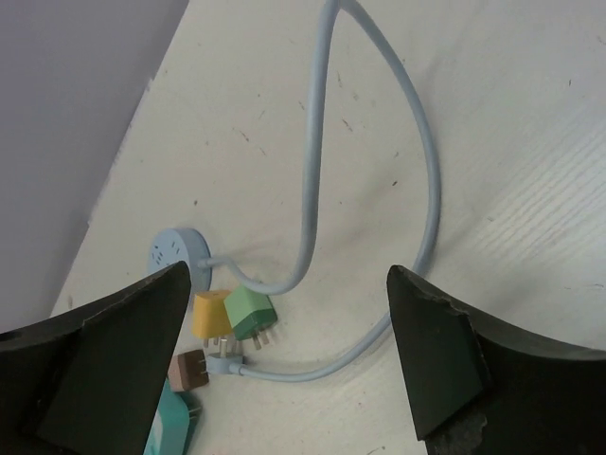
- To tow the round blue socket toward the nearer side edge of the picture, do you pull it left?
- Yes.
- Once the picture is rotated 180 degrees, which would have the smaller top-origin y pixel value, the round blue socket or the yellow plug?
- The yellow plug.
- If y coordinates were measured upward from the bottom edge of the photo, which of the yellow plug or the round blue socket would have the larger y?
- The round blue socket.
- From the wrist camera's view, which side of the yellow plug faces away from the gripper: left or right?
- Left.
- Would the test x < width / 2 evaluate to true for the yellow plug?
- Yes.
